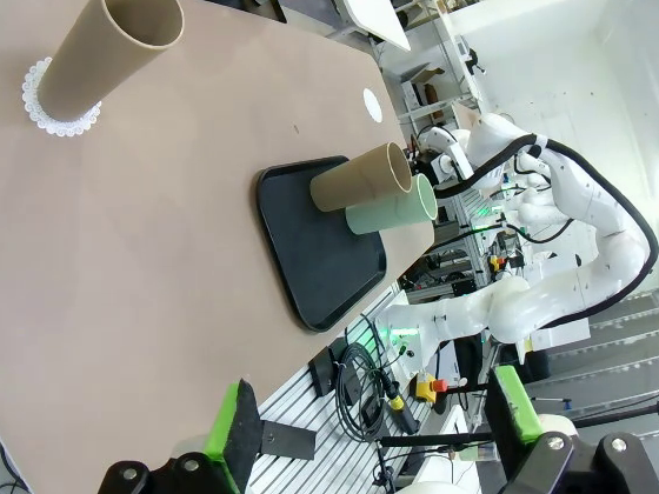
Query: Work out which of the spot at pixel 658,446 and the spot at pixel 99,451 is closer to the camera.
Result: spot at pixel 99,451
Query: Now find how far the spot at pixel 357,393 is from the spot at pixel 568,279. In cm, please. No need to be exact. Number only.
Result: 57
Query: Please tell me the depth of the spot at pixel 319,218 as seen from the camera. In cm, please. No need to be exact. Number only.
Result: 73
